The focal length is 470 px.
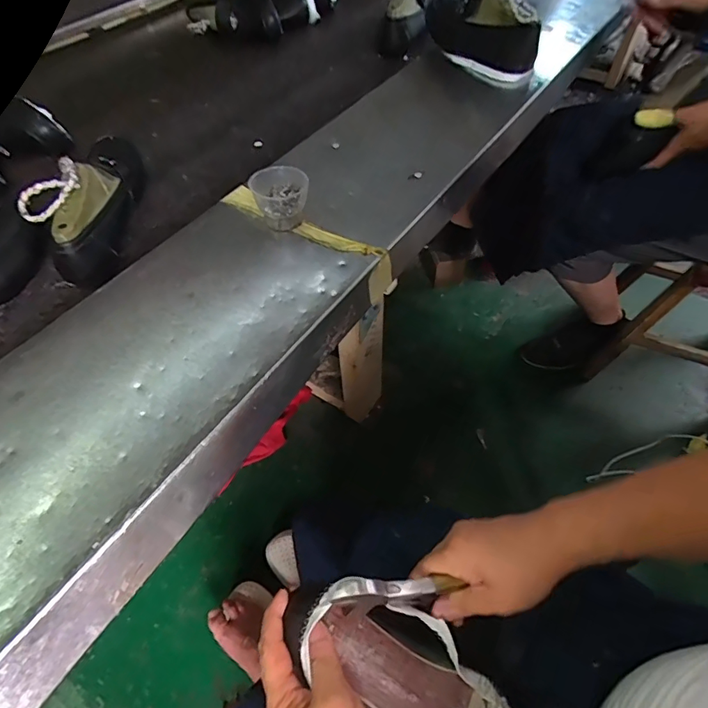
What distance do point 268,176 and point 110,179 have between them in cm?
20.2

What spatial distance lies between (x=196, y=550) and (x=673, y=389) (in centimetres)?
121.1

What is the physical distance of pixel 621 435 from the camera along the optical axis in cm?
113.9

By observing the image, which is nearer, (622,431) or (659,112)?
(659,112)

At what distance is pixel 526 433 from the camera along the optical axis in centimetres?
114.6

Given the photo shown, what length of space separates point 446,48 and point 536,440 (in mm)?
861

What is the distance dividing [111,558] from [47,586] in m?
0.04

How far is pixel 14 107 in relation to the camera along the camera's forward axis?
0.66 metres

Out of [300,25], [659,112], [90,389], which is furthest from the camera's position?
[300,25]

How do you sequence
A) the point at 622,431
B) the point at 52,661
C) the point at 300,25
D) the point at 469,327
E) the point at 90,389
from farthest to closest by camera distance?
the point at 469,327 → the point at 622,431 → the point at 300,25 → the point at 90,389 → the point at 52,661

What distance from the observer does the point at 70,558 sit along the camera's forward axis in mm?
336

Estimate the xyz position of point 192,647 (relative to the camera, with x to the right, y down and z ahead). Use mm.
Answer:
(-308, 562, 909)

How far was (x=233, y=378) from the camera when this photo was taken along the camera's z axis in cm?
42.4

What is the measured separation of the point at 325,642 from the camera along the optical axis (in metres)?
0.36

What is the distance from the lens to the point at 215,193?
656 mm

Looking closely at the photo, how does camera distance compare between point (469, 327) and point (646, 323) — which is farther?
point (469, 327)

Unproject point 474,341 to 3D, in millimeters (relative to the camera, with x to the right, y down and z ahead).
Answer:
(336, -34, 1299)

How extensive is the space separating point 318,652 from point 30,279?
52.8cm

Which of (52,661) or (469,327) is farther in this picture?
(469,327)

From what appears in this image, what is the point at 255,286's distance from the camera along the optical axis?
0.49 meters

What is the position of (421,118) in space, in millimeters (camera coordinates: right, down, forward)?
(108, -379, 746)

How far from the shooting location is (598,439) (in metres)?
1.13

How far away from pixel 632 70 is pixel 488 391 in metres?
1.76
